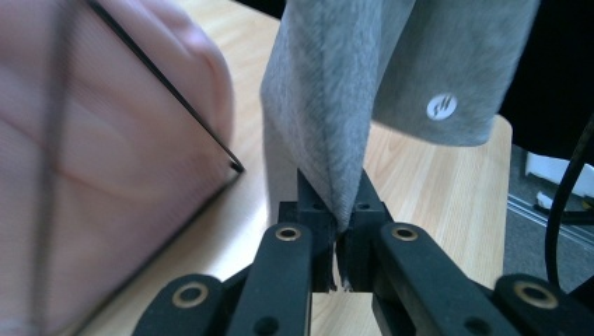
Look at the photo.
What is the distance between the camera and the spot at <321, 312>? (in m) 0.214 m
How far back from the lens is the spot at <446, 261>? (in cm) 6.2 cm
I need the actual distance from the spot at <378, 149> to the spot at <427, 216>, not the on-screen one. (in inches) 3.5 in
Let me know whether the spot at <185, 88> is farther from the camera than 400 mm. no
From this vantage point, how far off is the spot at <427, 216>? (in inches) 11.3 in
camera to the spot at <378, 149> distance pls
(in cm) 33.8 cm
